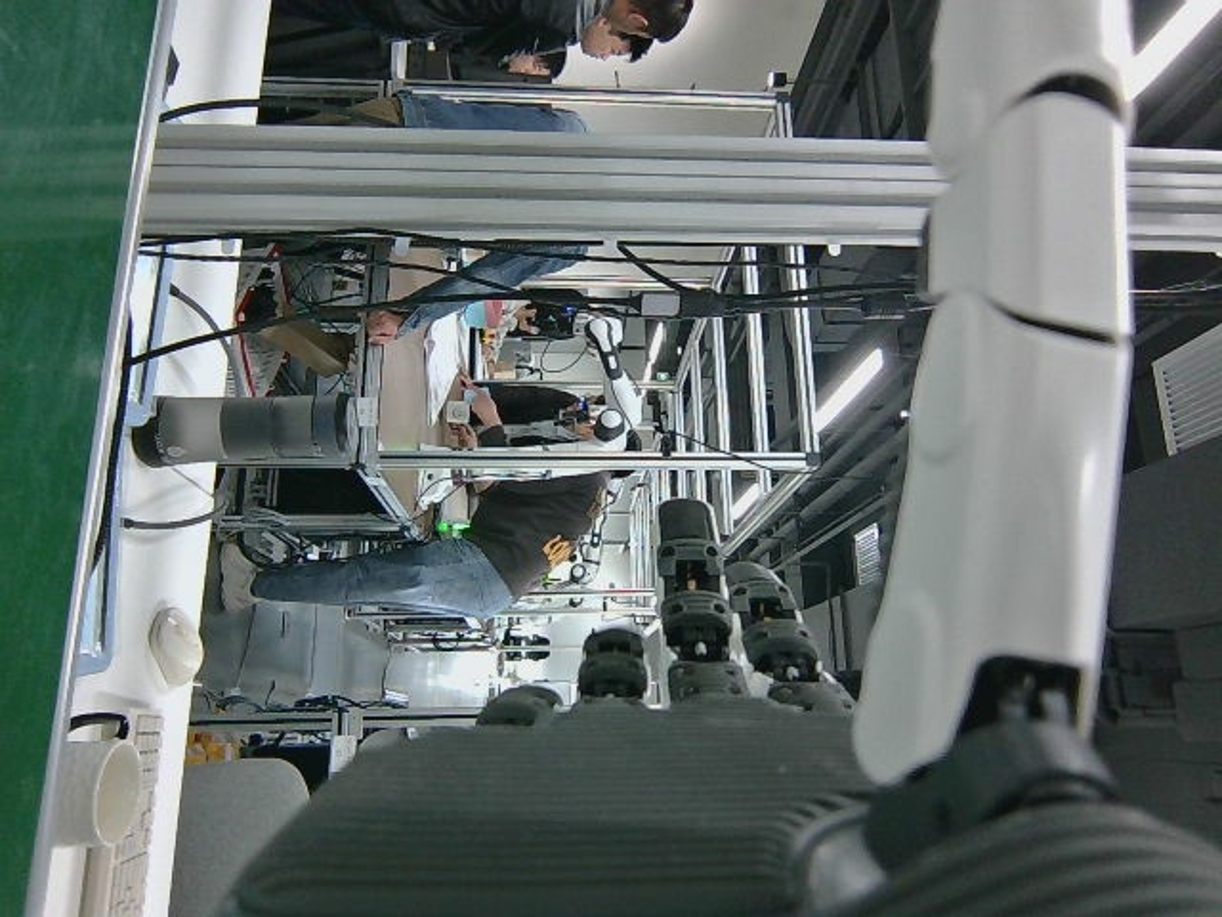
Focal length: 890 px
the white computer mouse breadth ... 5 centimeters
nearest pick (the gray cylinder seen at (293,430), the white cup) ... The white cup
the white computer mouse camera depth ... 97 centimeters
